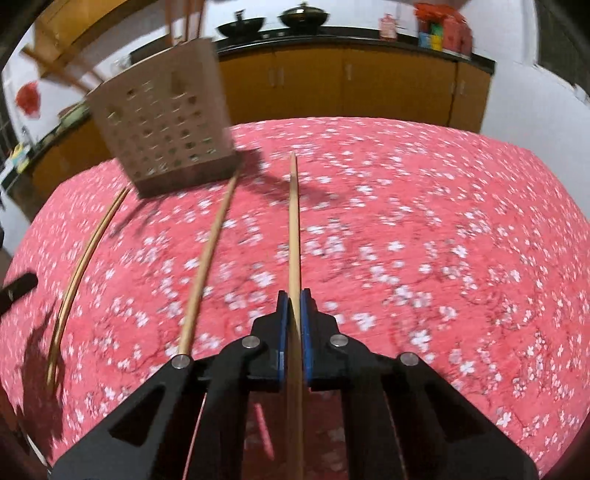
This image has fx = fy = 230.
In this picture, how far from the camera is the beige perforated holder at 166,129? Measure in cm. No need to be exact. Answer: Estimated at 17 cm.
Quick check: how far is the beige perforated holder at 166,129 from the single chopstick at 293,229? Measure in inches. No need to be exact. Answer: I'd say 6 in.
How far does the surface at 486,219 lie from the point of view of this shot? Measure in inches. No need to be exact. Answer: I'd estimate 6 in.
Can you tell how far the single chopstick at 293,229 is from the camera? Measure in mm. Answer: Around 163 mm.
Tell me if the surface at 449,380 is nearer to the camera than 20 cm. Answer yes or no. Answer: Yes
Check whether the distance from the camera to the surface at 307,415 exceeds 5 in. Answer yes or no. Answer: No
